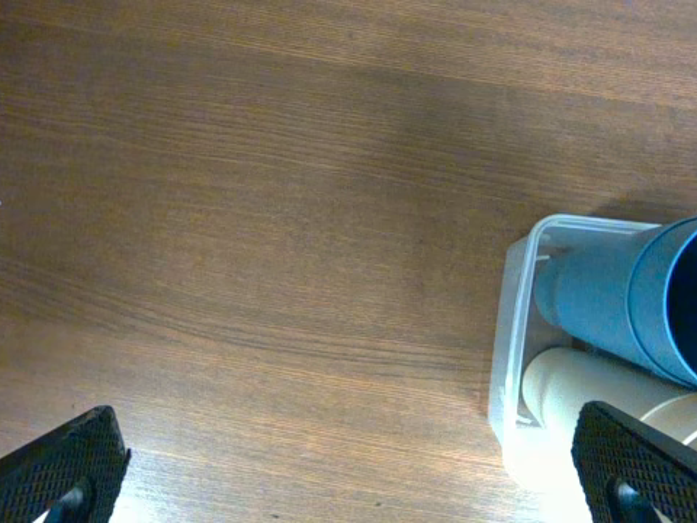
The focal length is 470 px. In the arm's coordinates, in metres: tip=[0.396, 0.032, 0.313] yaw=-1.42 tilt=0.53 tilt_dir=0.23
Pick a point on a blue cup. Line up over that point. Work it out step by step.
Blue cup: at (687, 295)
Spot straight below the gripper: (367, 328)
Offset right in the image ≈ 0.196 m
Offset up in the image ≈ 0.030 m
Image right, in the arm's axes = (cos(yaw), sin(yaw)) = (cos(-1.42), sin(-1.42)) = (0.150, -0.989)
Image up, in the arm's axes = (-sin(yaw), cos(yaw)) = (0.989, 0.150)
Move = offset right × image right + offset up × image up = 0.196 × (0.150, -0.989) + 0.030 × (0.989, 0.150) = (0.059, -0.189) m
Goal = tip + move = (0.396, 0.032) + (0.059, -0.189) = (0.455, -0.157) m
Distance to move = √(0.059² + (-0.189)²) = 0.198 m
Already lined up (within 0.02 m)? 0.198 ≥ 0.02, so no
